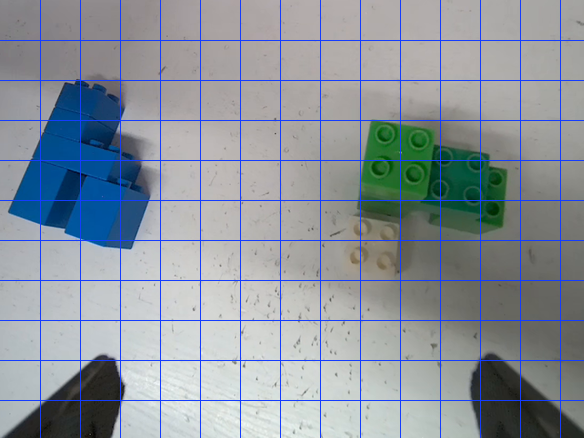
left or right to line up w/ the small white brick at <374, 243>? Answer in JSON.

{"value": "right"}

